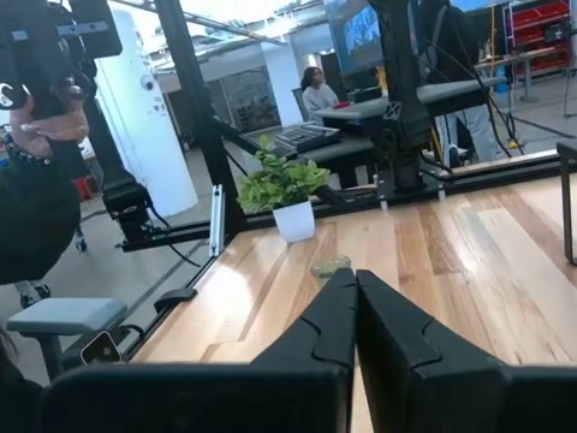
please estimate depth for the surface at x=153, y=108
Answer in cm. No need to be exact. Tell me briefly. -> Relative to the camera, the surface at x=153, y=108 sits at a depth of 354 cm.
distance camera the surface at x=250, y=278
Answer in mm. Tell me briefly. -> In camera coordinates, the surface at x=250, y=278 has a depth of 591 mm.
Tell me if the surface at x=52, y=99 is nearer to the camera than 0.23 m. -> No.
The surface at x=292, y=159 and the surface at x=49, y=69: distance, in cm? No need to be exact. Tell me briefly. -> The straight-line distance between the surface at x=292, y=159 and the surface at x=49, y=69 is 75 cm.
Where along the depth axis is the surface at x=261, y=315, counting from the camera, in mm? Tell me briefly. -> The estimated depth of the surface at x=261, y=315 from the camera is 482 mm.
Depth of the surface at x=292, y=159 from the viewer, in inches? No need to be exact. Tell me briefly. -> In camera coordinates, the surface at x=292, y=159 has a depth of 43 in.
